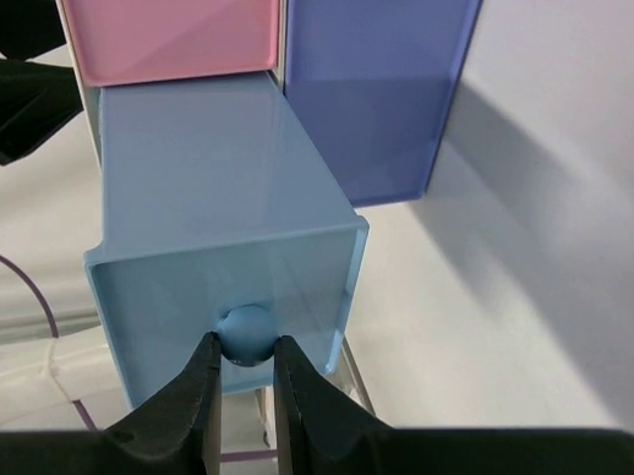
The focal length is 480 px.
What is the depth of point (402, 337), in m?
0.305
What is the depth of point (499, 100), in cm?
18.5
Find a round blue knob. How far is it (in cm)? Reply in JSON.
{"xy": [249, 325], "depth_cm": 13.8}
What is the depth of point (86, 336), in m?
0.460
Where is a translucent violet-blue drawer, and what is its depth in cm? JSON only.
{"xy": [380, 85], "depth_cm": 21.1}
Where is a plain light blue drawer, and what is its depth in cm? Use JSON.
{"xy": [216, 183], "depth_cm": 14.3}
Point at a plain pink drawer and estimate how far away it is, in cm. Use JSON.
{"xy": [167, 25], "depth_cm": 18.0}
